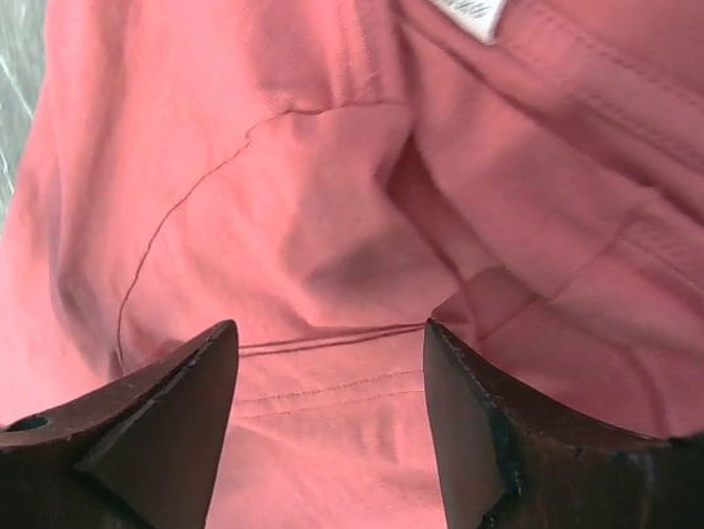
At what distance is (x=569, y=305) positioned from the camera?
12.8 cm

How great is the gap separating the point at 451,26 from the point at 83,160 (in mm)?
146

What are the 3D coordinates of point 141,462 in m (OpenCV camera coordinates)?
(-0.034, 0.032, 0.081)

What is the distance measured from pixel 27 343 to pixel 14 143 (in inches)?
6.08

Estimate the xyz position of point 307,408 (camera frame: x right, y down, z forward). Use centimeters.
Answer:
(-1.6, 5.3, 18.5)

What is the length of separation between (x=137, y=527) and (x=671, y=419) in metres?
0.12

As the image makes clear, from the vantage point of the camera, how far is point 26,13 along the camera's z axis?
0.669 ft

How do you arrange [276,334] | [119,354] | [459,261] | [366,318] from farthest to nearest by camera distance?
1. [119,354]
2. [276,334]
3. [366,318]
4. [459,261]

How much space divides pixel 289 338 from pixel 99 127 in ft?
0.34

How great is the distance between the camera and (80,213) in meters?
0.21

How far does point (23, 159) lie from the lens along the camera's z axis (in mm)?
237

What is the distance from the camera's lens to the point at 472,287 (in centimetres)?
14.0

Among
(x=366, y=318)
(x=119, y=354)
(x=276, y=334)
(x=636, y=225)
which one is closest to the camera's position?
(x=636, y=225)

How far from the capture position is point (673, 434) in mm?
127

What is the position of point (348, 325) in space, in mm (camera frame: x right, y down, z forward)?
(-1, 20, 164)

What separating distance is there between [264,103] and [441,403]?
0.08 meters

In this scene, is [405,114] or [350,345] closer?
[405,114]

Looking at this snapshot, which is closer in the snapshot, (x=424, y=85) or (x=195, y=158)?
(x=424, y=85)

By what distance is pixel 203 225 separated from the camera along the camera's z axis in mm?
183

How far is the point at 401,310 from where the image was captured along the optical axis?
0.502ft

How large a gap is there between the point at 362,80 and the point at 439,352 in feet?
0.22

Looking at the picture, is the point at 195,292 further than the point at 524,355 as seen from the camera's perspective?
Yes

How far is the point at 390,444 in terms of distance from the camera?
0.18 m
